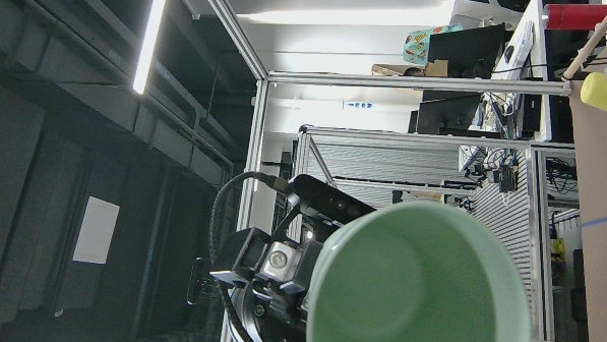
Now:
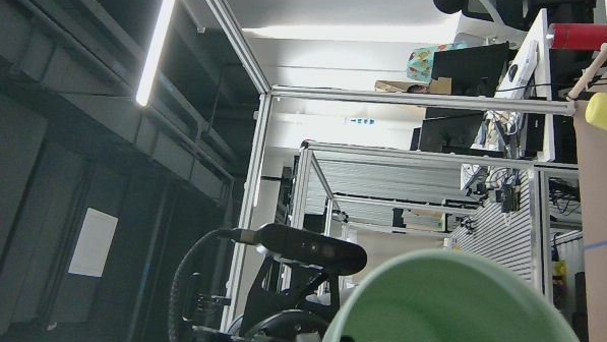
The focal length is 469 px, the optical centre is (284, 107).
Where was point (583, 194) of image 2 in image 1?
[579, 172]
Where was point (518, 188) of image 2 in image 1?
[515, 168]
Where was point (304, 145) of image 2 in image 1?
[302, 129]
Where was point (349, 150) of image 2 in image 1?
[347, 134]
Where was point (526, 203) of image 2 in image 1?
[523, 182]
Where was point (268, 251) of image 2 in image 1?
moved
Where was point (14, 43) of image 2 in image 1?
[9, 34]
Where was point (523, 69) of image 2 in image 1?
[519, 50]
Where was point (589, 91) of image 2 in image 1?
[584, 71]
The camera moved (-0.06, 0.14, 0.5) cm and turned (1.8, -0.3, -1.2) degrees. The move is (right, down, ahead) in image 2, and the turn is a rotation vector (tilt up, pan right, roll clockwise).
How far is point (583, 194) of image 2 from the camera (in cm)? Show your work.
Match in image 1: (579, 172)
Lens distortion: small
Without the rotation = (579, 172) rotated by (-1.8, 0.3, 1.2) degrees = (582, 194)
Disparity in x = 582 - 583 = -1 px, too small to triangulate
Depth by eye ≈ 125.6 cm
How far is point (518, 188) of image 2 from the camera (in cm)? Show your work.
Match in image 1: (515, 168)
Lens distortion: small
Without the rotation = (515, 168) rotated by (-1.8, 0.3, 1.2) degrees = (518, 188)
Disparity in x = 518 - 518 = 0 px, too small to triangulate
Depth by eye ≈ 196.1 cm
